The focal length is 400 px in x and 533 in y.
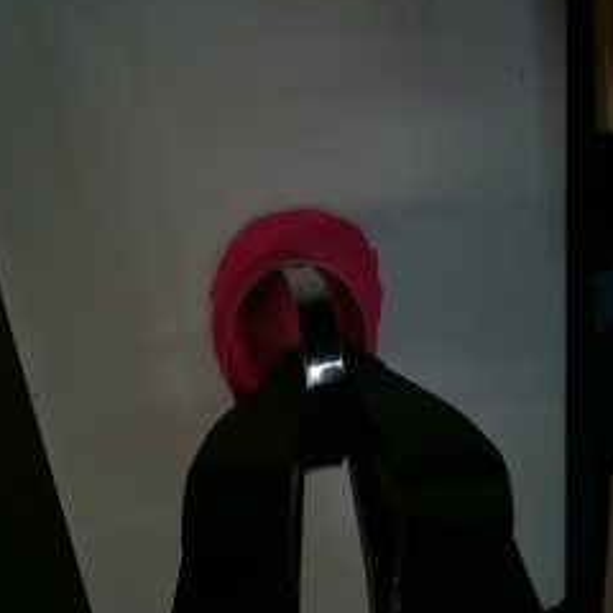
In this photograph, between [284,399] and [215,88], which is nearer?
[284,399]

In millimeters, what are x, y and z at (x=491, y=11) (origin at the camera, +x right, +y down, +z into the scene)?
(90, -107, 195)

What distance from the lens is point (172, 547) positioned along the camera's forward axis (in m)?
0.221

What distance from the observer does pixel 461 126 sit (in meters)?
0.203

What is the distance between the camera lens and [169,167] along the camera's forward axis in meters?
0.183

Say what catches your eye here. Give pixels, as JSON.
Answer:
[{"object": "dough", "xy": [259, 287]}]

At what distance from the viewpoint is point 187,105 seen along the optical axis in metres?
0.179

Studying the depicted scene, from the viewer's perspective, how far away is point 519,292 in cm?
22.7

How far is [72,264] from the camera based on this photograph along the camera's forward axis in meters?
0.184

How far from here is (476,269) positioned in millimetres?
220

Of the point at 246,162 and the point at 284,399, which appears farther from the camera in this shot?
the point at 246,162

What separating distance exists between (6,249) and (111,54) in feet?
0.267

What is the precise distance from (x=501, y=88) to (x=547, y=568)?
0.236 metres

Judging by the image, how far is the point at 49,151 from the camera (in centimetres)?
17.4

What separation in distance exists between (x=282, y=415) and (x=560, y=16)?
0.214 metres

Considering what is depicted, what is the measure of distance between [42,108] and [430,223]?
18.7 cm

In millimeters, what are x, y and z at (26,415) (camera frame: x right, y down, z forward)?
(-141, 41, 196)
